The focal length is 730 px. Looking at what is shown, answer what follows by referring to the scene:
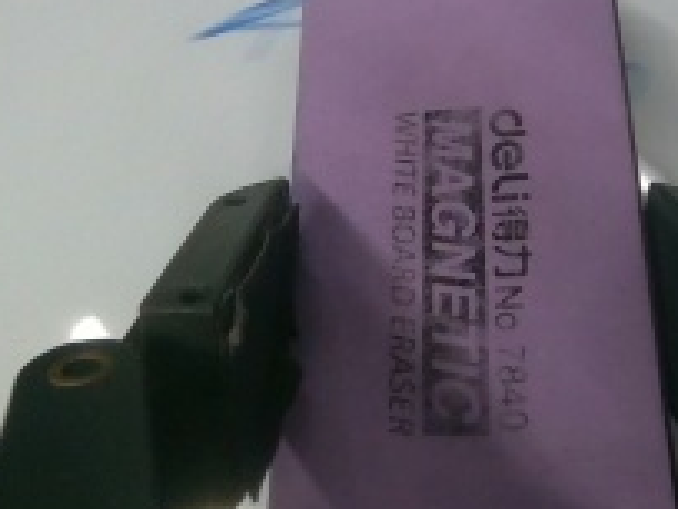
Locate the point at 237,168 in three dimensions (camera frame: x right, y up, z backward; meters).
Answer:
(-0.020, 0.018, -0.148)

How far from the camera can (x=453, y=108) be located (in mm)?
91

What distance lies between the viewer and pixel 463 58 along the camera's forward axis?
0.092 metres

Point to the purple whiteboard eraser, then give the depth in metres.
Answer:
[466,287], 0.084 metres

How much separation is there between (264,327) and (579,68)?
50 millimetres

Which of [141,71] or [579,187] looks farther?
[141,71]

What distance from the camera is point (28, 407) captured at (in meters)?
0.063

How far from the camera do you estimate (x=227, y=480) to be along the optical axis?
0.076m

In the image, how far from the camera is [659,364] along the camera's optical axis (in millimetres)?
76

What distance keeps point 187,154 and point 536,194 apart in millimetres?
88

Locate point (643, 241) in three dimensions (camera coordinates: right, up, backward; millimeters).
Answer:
(35, 1, -80)

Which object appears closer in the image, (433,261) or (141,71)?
(433,261)

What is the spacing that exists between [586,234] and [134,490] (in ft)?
0.179

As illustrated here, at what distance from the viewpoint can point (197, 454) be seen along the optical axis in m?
0.075

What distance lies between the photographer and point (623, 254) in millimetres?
80

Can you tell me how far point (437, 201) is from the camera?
0.088m

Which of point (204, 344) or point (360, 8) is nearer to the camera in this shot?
point (204, 344)

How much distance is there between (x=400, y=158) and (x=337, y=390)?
0.097 feet
